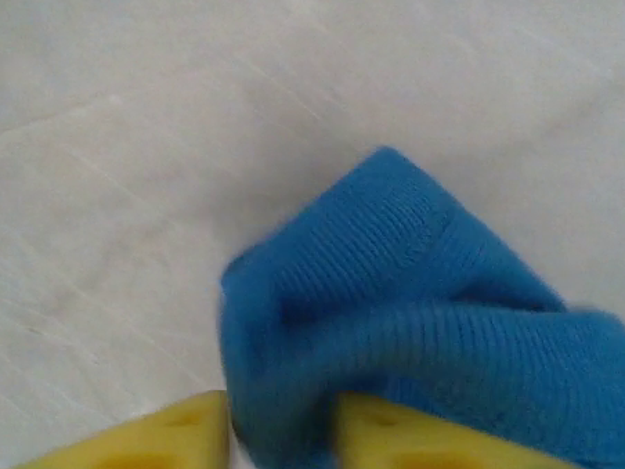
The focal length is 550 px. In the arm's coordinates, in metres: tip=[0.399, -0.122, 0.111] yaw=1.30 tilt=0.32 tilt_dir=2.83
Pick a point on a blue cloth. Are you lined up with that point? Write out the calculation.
Blue cloth: pixel (385, 292)
Going straight down, the gripper lands at: (284, 420)
Error right in the image: about 0.021 m
Error up in the image: about 0.016 m
Image right, in the arm's axes = (cos(yaw), sin(yaw)) = (cos(1.30), sin(1.30)) = (0.267, 0.964)
Image up, in the arm's axes = (-sin(yaw), cos(yaw)) = (-0.964, 0.267)
Move = error right * image right + error up * image up = 0.021 * (0.267, 0.964) + 0.016 * (-0.964, 0.267) = (-0.010, 0.025) m
New position = tip + move = (0.399, -0.122) + (-0.010, 0.025) = (0.389, -0.097) m
Distance to move = sqrt((-0.010)^2 + 0.025^2) = 0.027 m
Lined up (within 0.02 m)? 0.027 >= 0.02, so no
